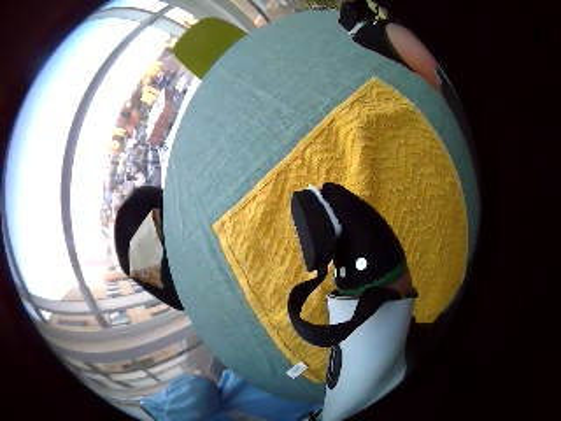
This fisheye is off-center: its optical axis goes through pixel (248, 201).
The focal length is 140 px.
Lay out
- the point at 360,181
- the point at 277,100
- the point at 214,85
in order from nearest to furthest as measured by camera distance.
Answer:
the point at 360,181 < the point at 277,100 < the point at 214,85

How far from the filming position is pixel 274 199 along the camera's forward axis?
119mm

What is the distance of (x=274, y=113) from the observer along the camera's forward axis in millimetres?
116

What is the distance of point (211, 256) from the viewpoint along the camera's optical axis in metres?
0.17

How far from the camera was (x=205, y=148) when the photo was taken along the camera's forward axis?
17.0 cm

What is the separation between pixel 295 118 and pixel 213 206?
13.1 cm

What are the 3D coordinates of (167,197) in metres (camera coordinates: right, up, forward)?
(-0.157, 0.008, 0.237)

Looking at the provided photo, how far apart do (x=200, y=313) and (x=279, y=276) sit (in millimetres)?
200

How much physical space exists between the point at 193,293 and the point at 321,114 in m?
0.31

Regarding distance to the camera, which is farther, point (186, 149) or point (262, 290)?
point (186, 149)

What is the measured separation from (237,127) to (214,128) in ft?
0.13

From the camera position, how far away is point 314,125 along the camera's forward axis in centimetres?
9.7

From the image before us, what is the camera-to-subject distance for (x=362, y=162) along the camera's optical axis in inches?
2.93

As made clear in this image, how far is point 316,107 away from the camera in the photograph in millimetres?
94

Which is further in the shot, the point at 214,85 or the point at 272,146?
the point at 214,85

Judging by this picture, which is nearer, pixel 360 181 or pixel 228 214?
pixel 360 181

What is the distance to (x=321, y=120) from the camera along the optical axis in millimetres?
93

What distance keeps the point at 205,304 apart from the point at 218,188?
194 millimetres

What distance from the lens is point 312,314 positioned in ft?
0.33

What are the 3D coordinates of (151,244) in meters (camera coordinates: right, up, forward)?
(-0.348, -0.156, 0.408)

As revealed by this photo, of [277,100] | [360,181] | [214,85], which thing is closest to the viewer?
[360,181]

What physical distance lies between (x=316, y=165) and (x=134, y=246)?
2.021ft

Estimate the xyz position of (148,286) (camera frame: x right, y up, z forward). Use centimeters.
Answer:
(-42.5, -36.2, 42.4)
